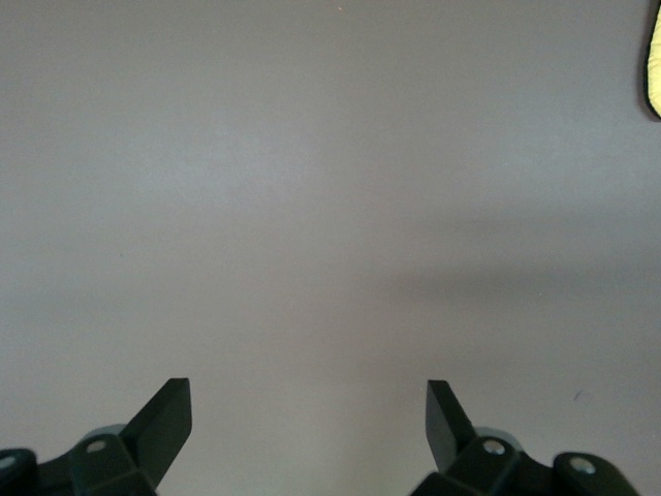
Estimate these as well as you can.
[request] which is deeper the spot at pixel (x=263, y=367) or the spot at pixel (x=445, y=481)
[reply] spot at pixel (x=263, y=367)
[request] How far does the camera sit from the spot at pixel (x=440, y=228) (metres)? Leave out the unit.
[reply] 0.596
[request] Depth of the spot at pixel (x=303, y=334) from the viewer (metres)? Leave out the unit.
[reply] 0.633
